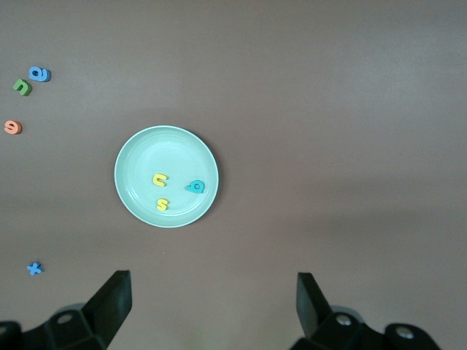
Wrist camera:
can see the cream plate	False.
